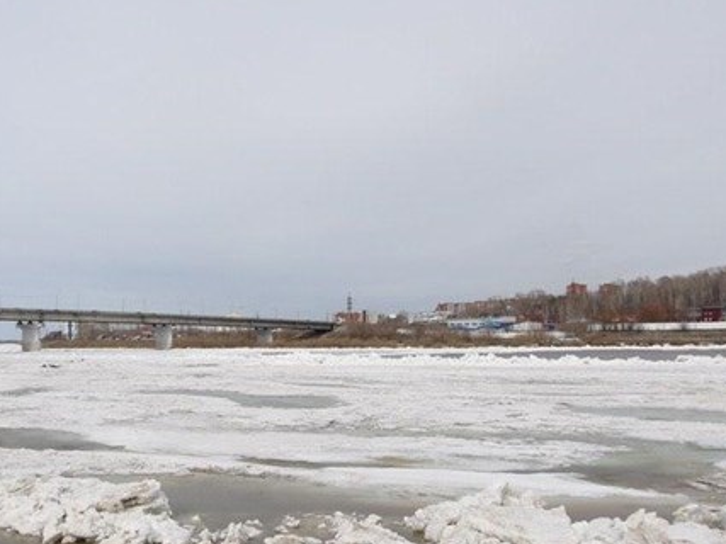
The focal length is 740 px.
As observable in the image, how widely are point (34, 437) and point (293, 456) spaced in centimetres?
657

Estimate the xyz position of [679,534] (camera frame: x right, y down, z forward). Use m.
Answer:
(3.15, 2.70, 7.69)

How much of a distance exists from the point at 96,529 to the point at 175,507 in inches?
70.8

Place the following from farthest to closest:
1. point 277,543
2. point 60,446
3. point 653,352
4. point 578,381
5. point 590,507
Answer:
point 653,352
point 578,381
point 60,446
point 590,507
point 277,543

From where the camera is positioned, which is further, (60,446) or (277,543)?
(60,446)

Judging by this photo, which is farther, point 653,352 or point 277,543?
point 653,352

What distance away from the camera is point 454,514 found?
8.86m

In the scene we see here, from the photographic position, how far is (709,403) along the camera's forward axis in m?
24.1

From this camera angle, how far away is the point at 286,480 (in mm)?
12127

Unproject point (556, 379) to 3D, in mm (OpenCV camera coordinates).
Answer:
(8379, 5013, 33869)

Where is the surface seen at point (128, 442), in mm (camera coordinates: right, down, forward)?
(-5246, 3841, 15622)

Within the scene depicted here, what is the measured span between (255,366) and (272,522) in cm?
3820

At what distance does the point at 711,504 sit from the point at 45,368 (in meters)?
42.6

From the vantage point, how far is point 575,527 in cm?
826

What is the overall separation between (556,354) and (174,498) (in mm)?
57055

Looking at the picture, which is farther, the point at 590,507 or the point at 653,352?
the point at 653,352

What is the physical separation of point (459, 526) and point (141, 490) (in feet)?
14.4

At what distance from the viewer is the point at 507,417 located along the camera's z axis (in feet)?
66.7

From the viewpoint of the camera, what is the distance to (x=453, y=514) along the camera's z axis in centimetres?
886

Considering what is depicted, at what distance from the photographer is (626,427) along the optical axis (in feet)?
61.3

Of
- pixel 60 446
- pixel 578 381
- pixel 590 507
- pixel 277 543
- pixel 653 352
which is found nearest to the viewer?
pixel 277 543

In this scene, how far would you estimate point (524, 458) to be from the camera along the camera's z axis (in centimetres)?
1428

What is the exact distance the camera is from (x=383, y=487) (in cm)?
1154
